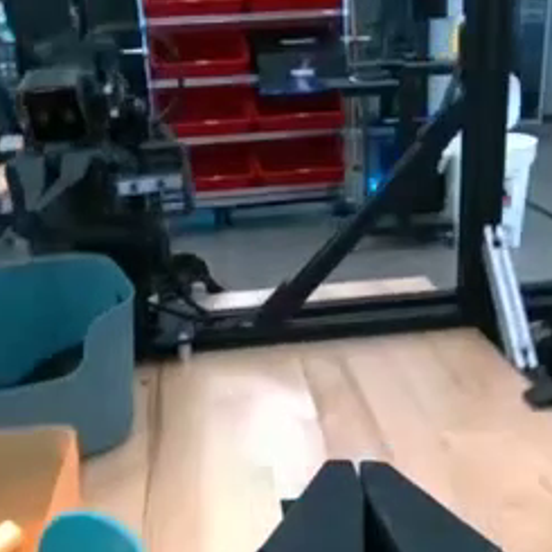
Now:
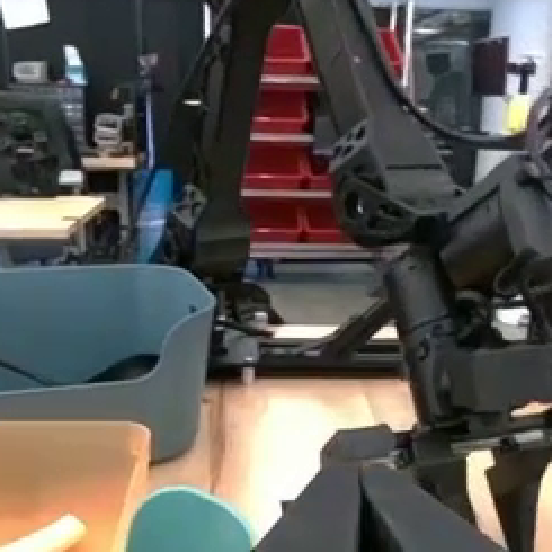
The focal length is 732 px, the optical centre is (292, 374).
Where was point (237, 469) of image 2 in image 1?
[175, 453]
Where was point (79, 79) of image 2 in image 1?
[9, 36]
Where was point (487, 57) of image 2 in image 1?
out of view
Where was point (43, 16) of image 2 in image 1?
out of view
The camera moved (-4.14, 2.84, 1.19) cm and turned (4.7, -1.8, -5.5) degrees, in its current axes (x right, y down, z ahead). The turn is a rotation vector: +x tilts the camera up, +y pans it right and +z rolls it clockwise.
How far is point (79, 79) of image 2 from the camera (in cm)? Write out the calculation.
In image 1: (9, 36)
Lens distortion: small
Without the rotation = (9, 36) rotated by (-4.7, 1.8, 5.5) degrees = (74, 86)
Parallax in y = 86 - 79 = 7 px, too small to triangulate
Depth ≈ 436.5 cm
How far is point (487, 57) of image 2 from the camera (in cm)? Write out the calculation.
In image 1: out of view, so can't triangulate
Depth ≈ 392.7 cm
